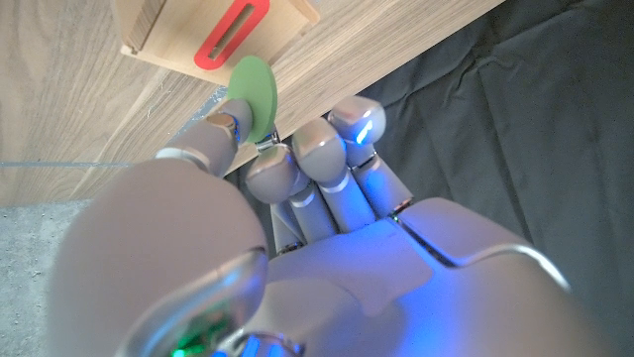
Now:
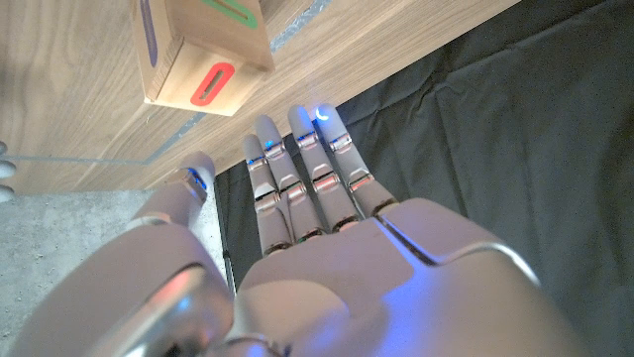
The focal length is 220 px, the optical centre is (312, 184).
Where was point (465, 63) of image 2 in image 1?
[515, 31]
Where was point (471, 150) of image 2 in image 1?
[524, 132]
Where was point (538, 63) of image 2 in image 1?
[613, 23]
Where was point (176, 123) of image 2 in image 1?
[182, 116]
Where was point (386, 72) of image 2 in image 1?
[420, 48]
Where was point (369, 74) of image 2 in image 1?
[402, 50]
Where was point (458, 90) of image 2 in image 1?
[507, 64]
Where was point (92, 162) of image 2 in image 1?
[89, 166]
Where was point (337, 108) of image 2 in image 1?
[359, 94]
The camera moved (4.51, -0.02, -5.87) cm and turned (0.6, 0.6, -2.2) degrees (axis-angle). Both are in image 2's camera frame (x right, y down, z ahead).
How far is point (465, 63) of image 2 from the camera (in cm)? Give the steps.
Same point in image 1: (515, 31)
Lens distortion: small, but non-square pixels can throw off triangulation
Depth by eye: about 43.5 cm
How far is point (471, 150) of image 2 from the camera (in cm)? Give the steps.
Same point in image 1: (524, 132)
Lens distortion: small
With the camera's turn undone = (524, 132) rotated by (-0.6, -0.6, 2.2) degrees = (521, 143)
Parallax in x = 521 - 471 = 50 px
Pixels from centre = 521 - 312 = 209 px
Depth = (focal length * move right - pixels from centre * move ahead) / parallax = (220 * 4.51 - 209 * (-5.87)) / 50 = (992.2 - (-1226.83)) / 50 = 2219.03 / 50 = 44.4 cm
